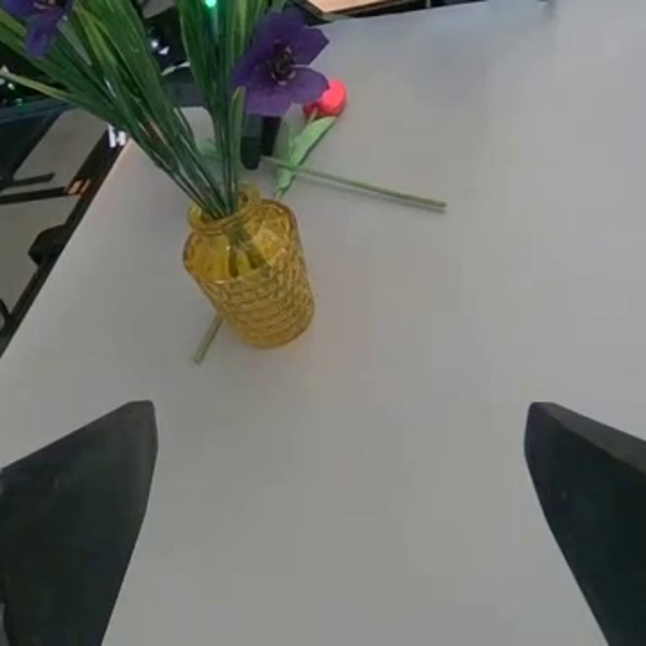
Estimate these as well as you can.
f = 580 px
How broad is the yellow vase?
a: 22 mm b: 39 mm c: 67 mm d: 116 mm
c
